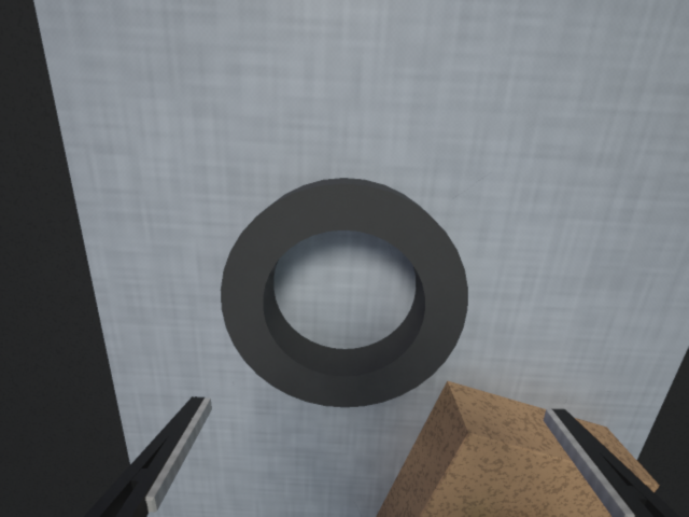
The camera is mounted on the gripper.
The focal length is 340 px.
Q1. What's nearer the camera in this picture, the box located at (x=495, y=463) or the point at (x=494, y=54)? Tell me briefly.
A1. the point at (x=494, y=54)

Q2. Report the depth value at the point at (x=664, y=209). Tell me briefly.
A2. About 165 millimeters.

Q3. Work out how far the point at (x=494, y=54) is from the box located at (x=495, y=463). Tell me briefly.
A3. 191 millimeters

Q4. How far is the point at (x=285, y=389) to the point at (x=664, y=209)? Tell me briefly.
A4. Approximately 208 millimeters.

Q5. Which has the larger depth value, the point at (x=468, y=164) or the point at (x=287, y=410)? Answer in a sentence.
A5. I think the point at (x=287, y=410).

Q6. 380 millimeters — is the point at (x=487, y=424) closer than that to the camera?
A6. Yep.

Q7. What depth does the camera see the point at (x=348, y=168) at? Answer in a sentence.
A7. I'd say 160 millimeters.

